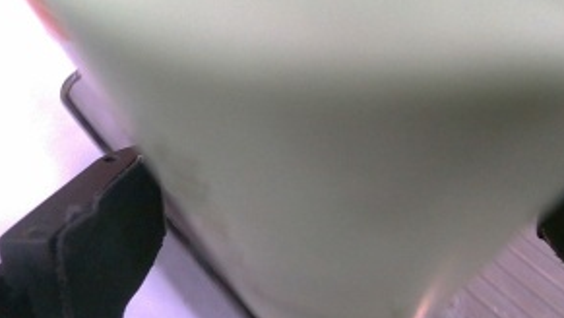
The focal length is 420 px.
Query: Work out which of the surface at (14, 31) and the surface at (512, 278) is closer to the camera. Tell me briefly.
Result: The surface at (512, 278) is the nearer one.
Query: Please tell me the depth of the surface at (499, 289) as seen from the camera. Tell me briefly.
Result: That's 19.0cm.
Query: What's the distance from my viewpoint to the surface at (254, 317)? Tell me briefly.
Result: 21.1cm.
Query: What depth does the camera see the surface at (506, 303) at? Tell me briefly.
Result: Close to 18.7cm.
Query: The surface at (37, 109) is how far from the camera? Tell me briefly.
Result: The camera is 27.5cm from the surface at (37, 109).
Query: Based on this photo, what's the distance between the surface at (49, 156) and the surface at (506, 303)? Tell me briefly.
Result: 25.6cm or so.
